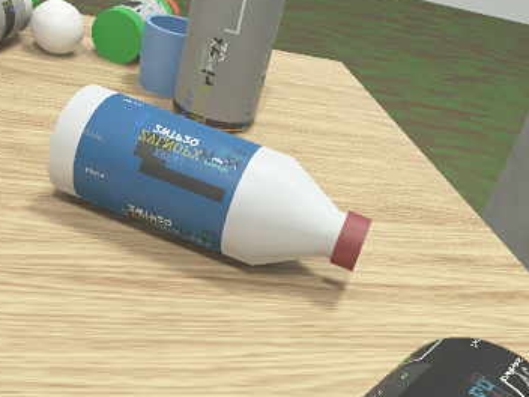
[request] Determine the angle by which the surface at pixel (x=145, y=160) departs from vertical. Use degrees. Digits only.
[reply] 31
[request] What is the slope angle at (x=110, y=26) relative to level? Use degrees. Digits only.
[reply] 90
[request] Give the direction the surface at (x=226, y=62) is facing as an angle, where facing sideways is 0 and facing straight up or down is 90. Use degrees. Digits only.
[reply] 0
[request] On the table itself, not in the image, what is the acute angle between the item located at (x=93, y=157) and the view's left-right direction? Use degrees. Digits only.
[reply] 18
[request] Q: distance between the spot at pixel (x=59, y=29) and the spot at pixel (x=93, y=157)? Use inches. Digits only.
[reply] 10
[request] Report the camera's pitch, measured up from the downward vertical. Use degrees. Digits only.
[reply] 62
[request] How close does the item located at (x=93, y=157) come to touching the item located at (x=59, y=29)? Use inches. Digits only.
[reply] 7
